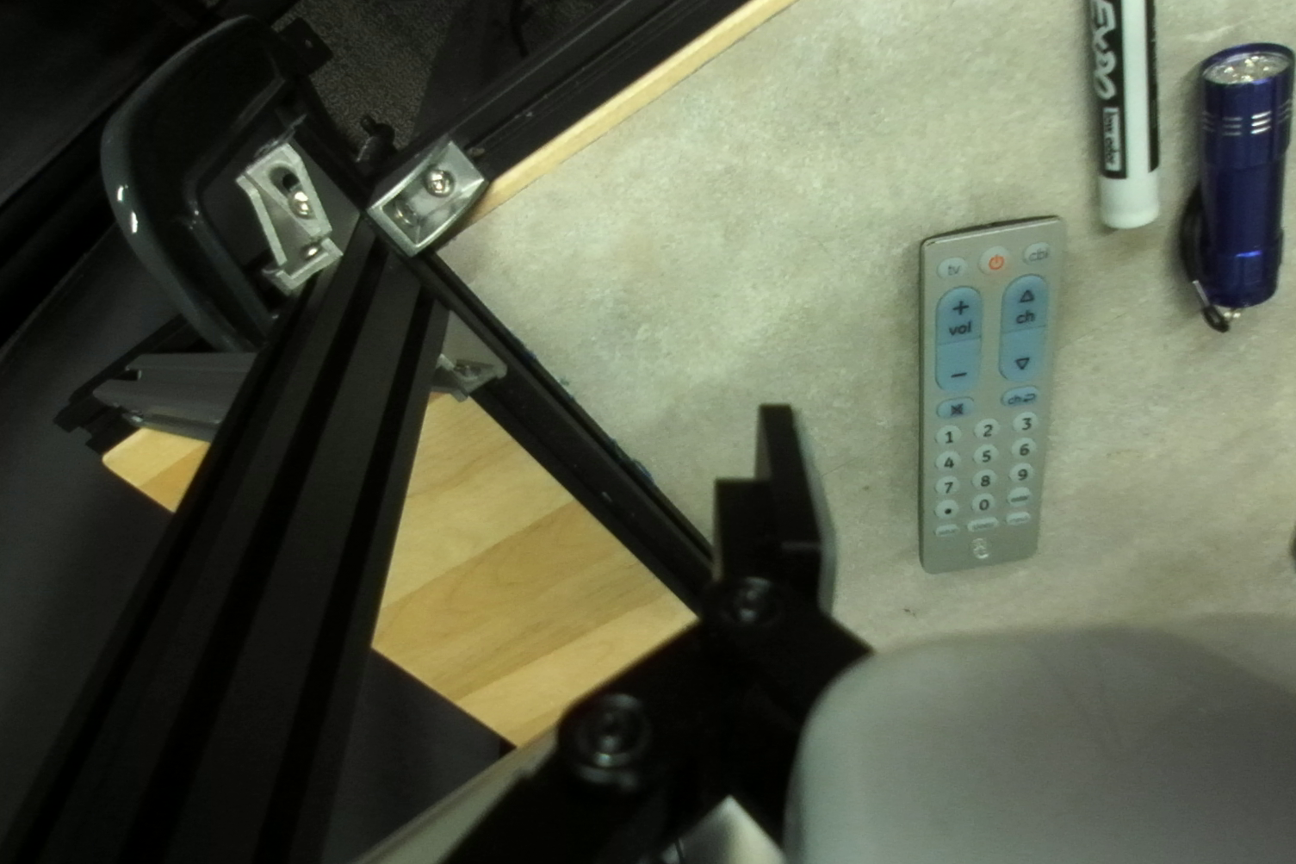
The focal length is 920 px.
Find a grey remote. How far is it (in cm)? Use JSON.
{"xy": [988, 394], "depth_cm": 33.5}
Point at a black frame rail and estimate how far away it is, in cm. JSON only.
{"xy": [223, 550], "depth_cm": 16.8}
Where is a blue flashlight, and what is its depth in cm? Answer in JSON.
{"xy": [1243, 187], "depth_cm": 29.7}
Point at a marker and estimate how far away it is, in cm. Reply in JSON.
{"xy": [1123, 92], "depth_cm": 27.8}
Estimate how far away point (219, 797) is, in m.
0.140
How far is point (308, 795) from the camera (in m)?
0.155
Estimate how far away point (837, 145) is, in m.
0.297
